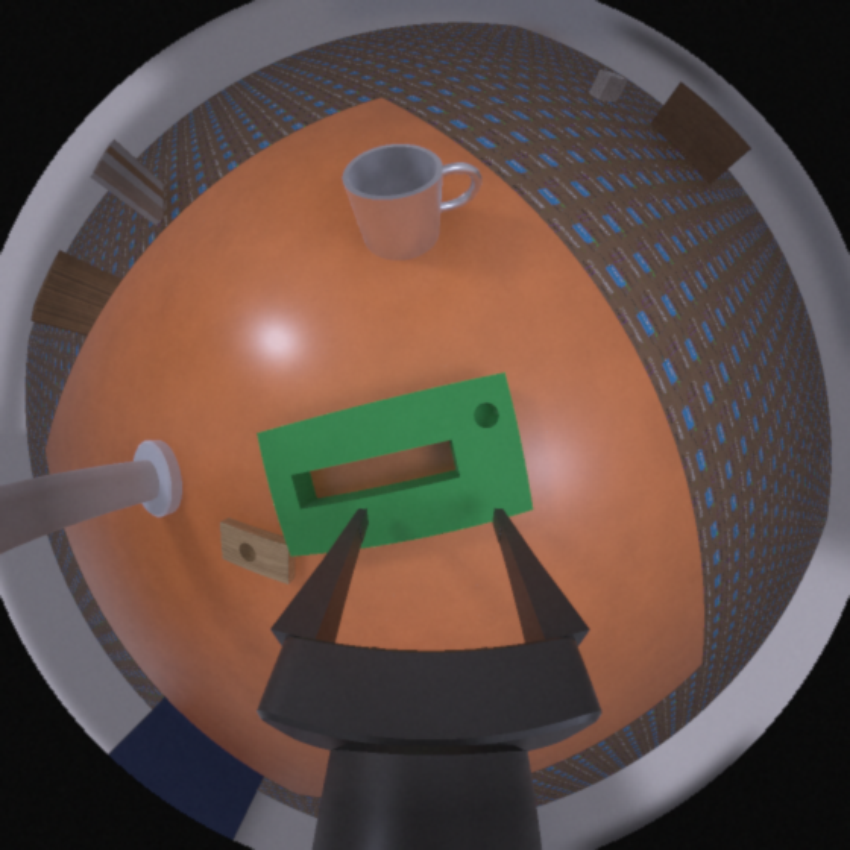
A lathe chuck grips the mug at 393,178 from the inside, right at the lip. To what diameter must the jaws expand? approx. 6.6 centimeters
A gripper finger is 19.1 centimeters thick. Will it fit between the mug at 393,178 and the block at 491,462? no
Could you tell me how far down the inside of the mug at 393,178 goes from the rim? approx. 7.9 centimeters
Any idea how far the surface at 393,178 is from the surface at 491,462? approx. 25.6 centimeters
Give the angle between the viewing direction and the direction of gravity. approx. 1°
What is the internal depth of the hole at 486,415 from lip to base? approx. 1.3 centimeters
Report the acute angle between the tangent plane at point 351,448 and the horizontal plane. approx. 0°
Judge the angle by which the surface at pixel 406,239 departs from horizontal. approx. 90°
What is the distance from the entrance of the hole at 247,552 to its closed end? approx. 1.2 centimeters
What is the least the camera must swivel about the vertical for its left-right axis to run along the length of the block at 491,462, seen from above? approx. 13°
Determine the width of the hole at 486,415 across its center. approx. 1.8 centimeters
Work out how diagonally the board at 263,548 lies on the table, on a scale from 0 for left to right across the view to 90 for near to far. approx. 9°
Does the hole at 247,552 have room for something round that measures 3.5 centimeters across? no
